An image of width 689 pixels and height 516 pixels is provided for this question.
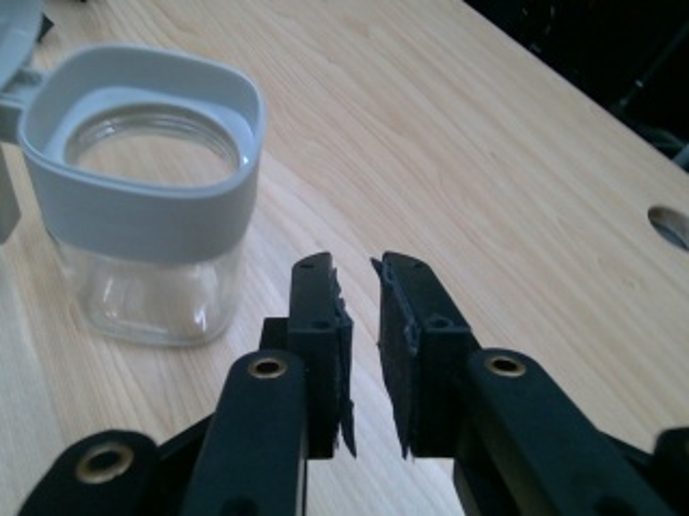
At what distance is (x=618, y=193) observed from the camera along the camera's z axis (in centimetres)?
38.7

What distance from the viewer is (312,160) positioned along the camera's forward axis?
0.315 metres

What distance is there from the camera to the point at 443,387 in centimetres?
7.8

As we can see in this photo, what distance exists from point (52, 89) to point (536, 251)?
0.936ft

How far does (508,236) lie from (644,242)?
0.115 metres

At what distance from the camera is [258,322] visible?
23.3cm

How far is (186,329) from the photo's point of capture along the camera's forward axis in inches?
8.57

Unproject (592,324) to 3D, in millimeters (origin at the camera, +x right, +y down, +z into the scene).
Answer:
(150, 41, 292)

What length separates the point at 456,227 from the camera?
31.2 centimetres

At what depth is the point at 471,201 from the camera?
0.332m

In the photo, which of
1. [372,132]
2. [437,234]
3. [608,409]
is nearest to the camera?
[608,409]

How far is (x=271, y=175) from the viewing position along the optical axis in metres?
0.297

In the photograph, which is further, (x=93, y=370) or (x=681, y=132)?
(x=681, y=132)

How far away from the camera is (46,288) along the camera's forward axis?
0.212 m

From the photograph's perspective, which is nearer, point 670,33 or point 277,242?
point 277,242

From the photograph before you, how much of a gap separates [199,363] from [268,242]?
8.1 cm

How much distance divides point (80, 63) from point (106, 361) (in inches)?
4.83

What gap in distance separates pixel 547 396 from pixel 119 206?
0.122 m

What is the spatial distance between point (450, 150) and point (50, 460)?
0.317m

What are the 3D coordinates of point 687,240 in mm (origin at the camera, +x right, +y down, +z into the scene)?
(261, -13, 371)

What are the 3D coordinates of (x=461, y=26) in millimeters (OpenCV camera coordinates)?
(124, -247, 509)

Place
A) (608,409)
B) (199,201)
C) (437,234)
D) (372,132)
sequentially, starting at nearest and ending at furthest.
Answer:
(199,201)
(608,409)
(437,234)
(372,132)

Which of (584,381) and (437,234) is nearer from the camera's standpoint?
(584,381)
